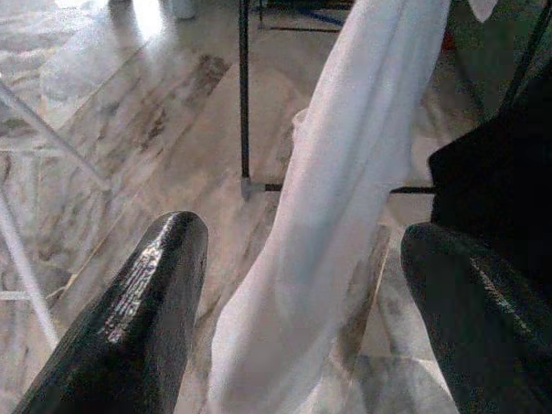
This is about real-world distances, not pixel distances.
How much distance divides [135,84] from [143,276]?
3.731ft

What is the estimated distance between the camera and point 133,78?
42.74 inches

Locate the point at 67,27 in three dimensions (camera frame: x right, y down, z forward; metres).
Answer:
(-0.661, -0.567, 1.185)

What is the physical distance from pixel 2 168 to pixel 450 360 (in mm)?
1105

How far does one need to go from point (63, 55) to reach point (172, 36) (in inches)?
12.84

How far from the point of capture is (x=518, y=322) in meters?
0.059

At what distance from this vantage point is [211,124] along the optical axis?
100.6cm

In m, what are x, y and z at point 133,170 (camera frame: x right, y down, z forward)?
(-0.354, -0.091, 0.930)

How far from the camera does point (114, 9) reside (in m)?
1.230

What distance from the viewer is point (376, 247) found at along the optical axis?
0.847 meters

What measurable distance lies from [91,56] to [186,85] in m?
0.323

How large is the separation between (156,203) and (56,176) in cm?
26.3

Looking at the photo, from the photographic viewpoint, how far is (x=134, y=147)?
0.964 m

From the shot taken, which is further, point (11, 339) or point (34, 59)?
point (34, 59)

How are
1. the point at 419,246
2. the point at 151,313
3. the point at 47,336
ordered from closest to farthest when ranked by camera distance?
1. the point at 151,313
2. the point at 419,246
3. the point at 47,336

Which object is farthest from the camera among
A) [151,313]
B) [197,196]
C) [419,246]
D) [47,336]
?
[197,196]

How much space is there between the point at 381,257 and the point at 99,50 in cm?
102.2

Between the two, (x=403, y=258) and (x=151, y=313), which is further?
(x=403, y=258)

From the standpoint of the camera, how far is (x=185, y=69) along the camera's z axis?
1.103 meters

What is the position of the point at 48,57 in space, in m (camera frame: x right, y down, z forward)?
(-0.677, -0.447, 1.116)

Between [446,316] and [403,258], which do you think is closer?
[446,316]

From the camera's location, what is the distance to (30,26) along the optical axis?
3.853ft

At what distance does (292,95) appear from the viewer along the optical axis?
1070 millimetres
